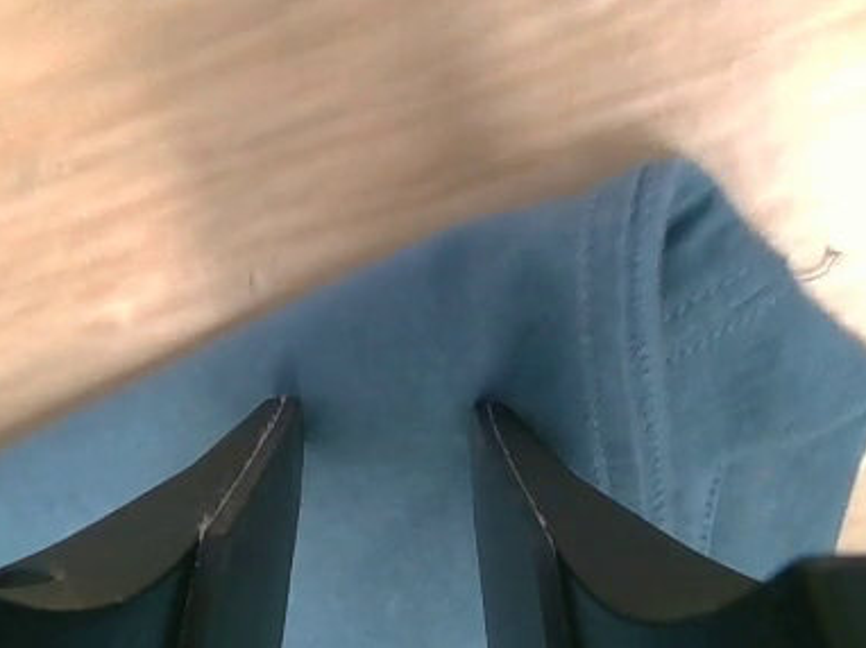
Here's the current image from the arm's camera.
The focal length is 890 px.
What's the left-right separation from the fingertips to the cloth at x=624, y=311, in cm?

3.7 cm to the right.

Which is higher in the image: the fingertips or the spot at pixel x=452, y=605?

The fingertips.

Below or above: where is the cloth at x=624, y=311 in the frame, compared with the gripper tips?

Above.

